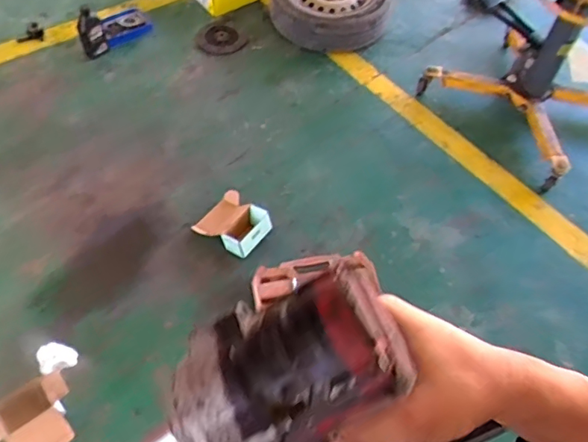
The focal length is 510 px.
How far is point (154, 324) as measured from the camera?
152.2cm

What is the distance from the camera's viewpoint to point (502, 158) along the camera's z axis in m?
2.145

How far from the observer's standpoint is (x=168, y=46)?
2185 mm

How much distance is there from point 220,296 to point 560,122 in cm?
177.9

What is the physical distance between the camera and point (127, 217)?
1806 mm

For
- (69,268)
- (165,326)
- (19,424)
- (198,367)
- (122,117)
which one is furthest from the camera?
(122,117)

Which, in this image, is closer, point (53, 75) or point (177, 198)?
point (177, 198)

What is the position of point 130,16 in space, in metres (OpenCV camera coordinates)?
(-0.727, -0.913, 2.255)

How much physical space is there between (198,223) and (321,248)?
433 mm

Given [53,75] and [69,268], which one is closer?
[69,268]

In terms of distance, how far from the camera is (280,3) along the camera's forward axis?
2088mm

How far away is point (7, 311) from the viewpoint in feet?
5.124

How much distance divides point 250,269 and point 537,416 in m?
1.418

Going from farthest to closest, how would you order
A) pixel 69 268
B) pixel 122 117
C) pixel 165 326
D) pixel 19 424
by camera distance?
pixel 122 117, pixel 69 268, pixel 165 326, pixel 19 424

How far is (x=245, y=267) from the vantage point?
167.4 cm

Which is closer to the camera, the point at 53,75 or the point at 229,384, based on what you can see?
the point at 229,384

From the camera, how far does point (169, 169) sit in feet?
6.164

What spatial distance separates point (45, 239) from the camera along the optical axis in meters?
1.674

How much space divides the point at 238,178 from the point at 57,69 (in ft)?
2.966

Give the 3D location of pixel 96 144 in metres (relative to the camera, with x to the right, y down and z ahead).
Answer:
(-0.739, -0.286, 1.894)

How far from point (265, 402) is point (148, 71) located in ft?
6.888

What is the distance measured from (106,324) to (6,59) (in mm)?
1230

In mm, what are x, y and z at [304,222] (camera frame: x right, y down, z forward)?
(35, 4, 1778)
